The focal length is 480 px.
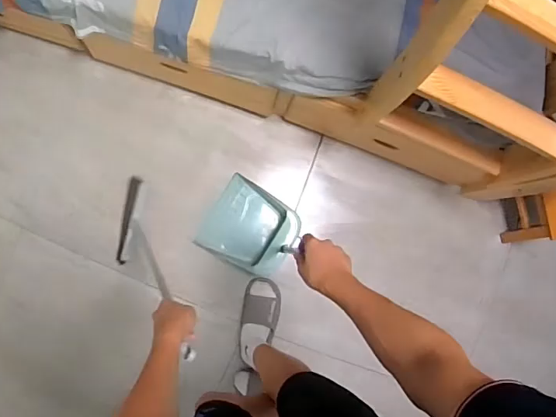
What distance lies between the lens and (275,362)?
1.151 metres

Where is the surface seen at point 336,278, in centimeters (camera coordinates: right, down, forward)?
(8.6, 9.9, 68.3)

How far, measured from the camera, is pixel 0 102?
4.390 feet

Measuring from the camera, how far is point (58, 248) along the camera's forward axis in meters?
1.377

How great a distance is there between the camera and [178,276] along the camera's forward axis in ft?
4.598

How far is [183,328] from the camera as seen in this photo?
688 mm

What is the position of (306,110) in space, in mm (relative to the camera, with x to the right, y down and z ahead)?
(84, -262, 1296)

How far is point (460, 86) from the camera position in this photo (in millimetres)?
808

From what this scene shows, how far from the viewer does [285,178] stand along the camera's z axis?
4.767ft

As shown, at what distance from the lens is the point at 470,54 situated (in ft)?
3.668

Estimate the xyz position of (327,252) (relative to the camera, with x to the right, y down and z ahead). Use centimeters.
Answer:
(7.9, 6.7, 73.9)

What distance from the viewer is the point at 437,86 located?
806 mm
